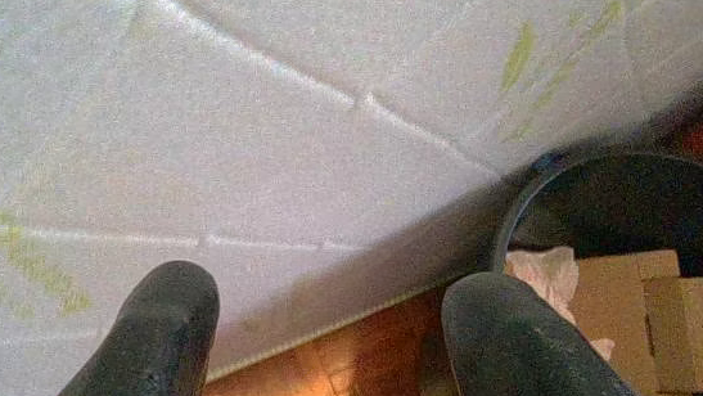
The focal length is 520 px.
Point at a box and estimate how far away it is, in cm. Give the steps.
Pixel: (672, 298)
Edges: (674, 278), (674, 391)
Apparent size = 391 - 278 = 113 px
Physical size ~ 9.7 cm
Distance from the camera = focal length * physical size / apparent size = 520 * 9.7 / 113 = 44.6 cm
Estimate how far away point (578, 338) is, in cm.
7.1
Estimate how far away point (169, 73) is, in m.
0.153
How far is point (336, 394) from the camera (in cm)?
65.1
